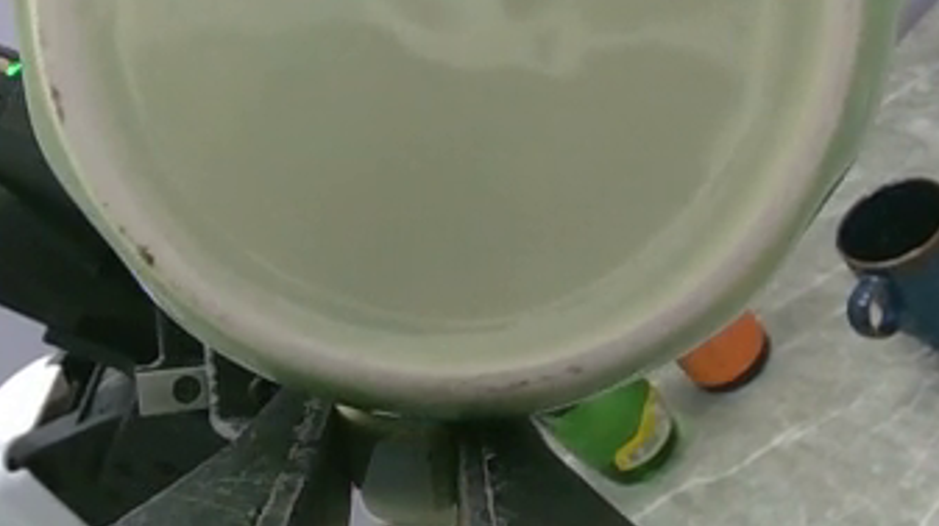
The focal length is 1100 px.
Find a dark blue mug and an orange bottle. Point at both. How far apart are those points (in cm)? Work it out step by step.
Dark blue mug: pixel (932, 288), depth: about 56.4 cm
Orange bottle: pixel (734, 357), depth: about 67.3 cm
Gap across the image: about 8.8 cm
Depth gap = 67.3 - 56.4 = 10.9 cm
Straight-line distance = sqrt(gap across the image^2 + depth gap^2) = sqrt(8.8^2 + 10.9^2) = 14.0 cm
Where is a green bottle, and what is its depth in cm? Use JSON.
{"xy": [622, 429], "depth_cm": 66.2}
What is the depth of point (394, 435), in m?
0.118
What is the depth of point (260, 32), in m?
0.090
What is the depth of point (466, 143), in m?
0.092
